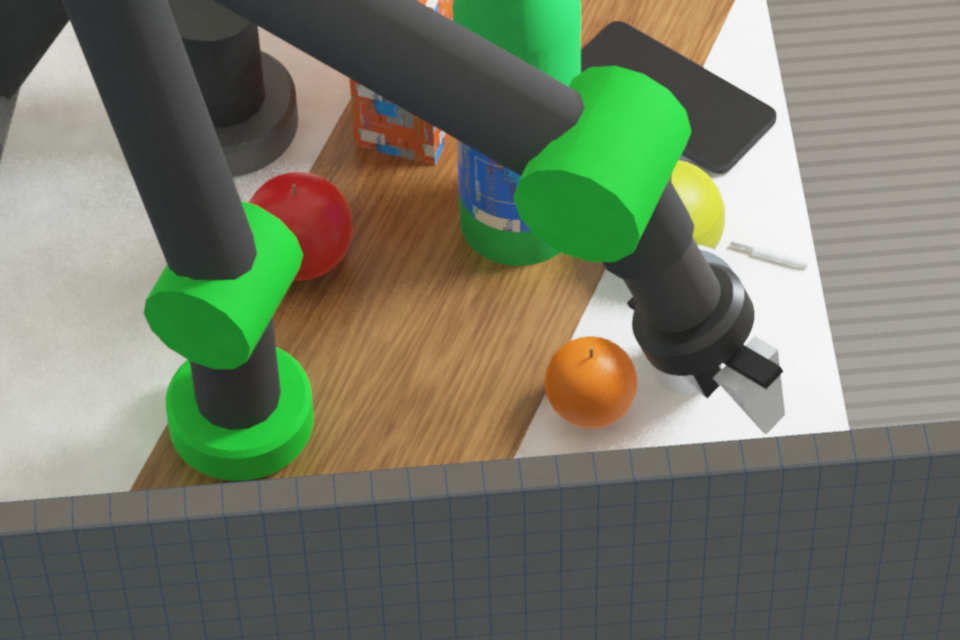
the plug at [772, 254] depth value (metres):
2.43
pixel [601, 248] depth value (metres):
1.93
pixel [371, 96] vs pixel [374, 55] nearer:
pixel [374, 55]
depth to the phone at [698, 90] (metres):
2.53
pixel [290, 419] camera range (metres):
2.31
3D dist the phone at [698, 90] to the plug at [772, 254] (metres):
0.16
camera depth of pixel [297, 174] (metres):
2.41
